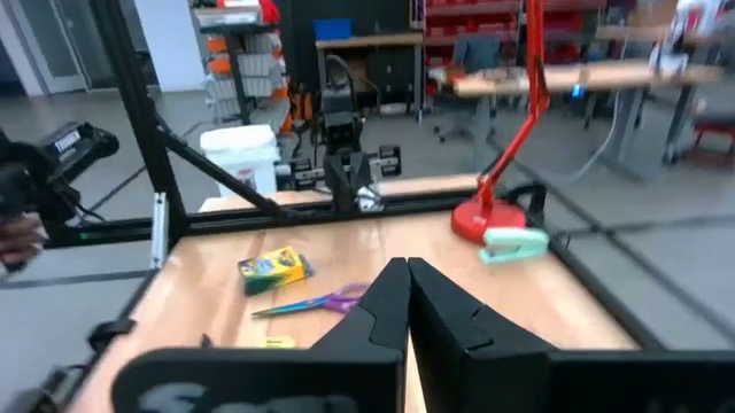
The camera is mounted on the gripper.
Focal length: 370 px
**How far is the yellow-green crayon box at [279, 267] from me, looking through this camera?**
632 mm.

**So how long's the yellow-green crayon box at [279, 267]?**
Best guess, 105 mm.

**Compute the depth of the purple scissors at [338, 302] in camera coordinates.**
579 mm from the camera.

